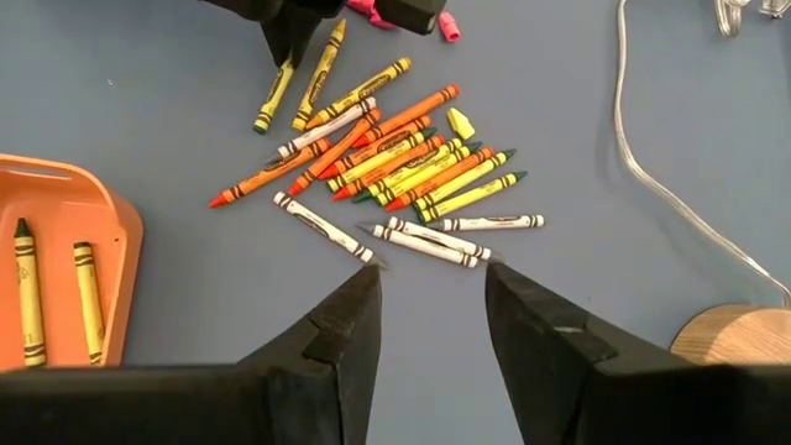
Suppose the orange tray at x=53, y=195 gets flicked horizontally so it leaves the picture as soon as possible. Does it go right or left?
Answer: left
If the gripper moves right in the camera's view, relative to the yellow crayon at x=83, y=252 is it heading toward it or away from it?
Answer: away from it
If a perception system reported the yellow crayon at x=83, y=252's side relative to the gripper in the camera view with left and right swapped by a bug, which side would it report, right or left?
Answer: right
